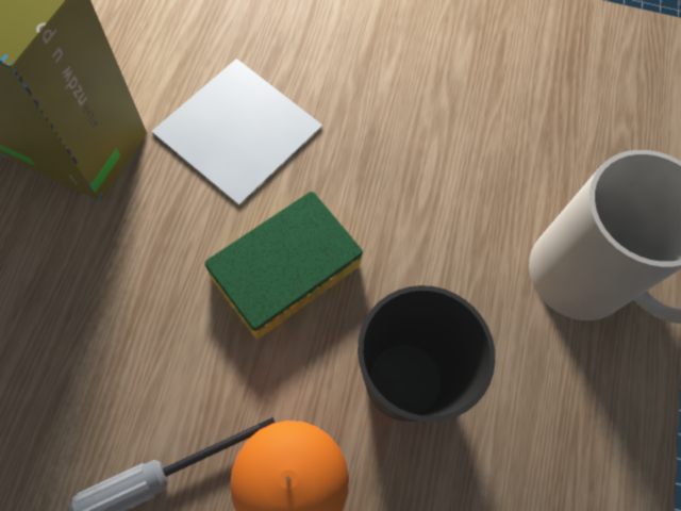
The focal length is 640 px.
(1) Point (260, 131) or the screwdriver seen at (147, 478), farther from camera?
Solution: Point (260, 131)
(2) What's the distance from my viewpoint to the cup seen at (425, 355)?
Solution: 43.5 centimeters
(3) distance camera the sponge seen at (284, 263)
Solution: 43.0 centimeters
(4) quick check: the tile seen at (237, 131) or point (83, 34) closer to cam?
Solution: Point (83, 34)
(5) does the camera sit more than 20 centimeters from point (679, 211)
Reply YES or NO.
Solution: YES
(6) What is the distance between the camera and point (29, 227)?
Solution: 46.0 centimeters
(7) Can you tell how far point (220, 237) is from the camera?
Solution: 46.4 centimeters
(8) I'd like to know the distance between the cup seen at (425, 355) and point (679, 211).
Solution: 18.4 centimeters
